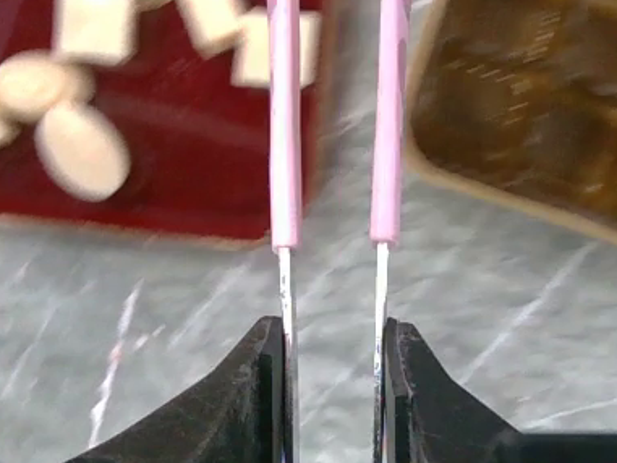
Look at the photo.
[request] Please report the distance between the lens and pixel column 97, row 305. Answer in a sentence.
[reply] From the viewpoint of this photo, pixel column 97, row 305 is 309 millimetres away.
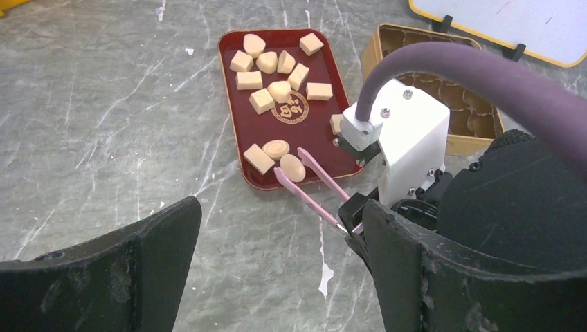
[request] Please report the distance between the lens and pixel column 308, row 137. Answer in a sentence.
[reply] From the viewpoint of this photo, pixel column 308, row 137 is 413 millimetres away.
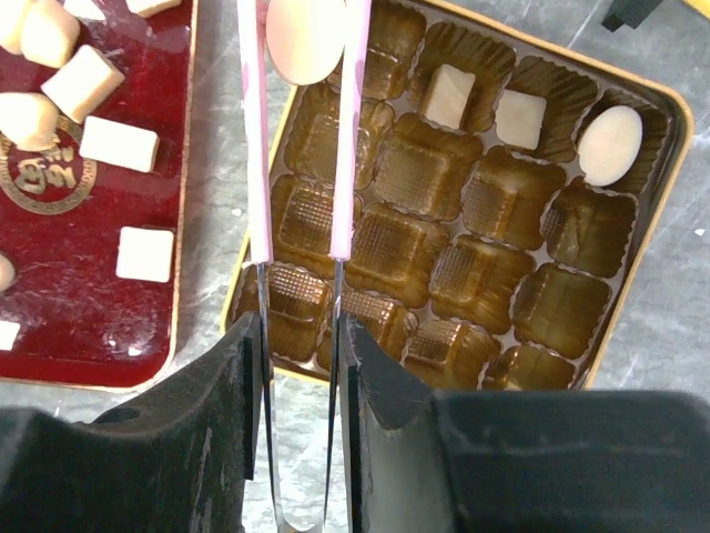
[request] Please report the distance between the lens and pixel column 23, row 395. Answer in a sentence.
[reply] From the viewpoint of this photo, pixel column 23, row 395 is 270 millimetres away.
